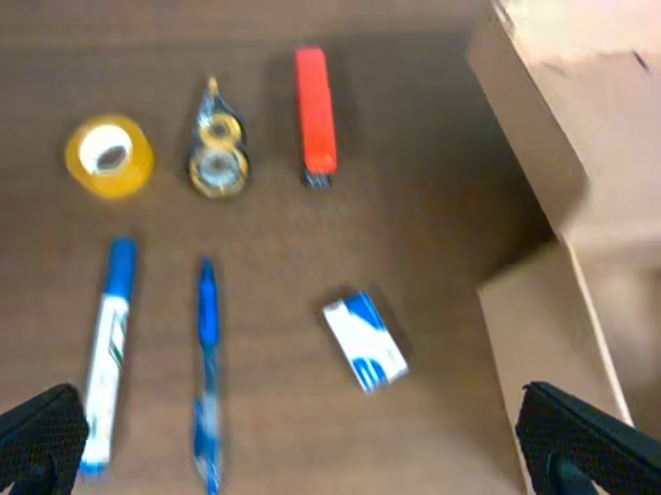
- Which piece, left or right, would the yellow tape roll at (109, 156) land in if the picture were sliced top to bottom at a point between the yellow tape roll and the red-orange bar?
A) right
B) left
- B
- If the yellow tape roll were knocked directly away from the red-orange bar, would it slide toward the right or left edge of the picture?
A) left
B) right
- A
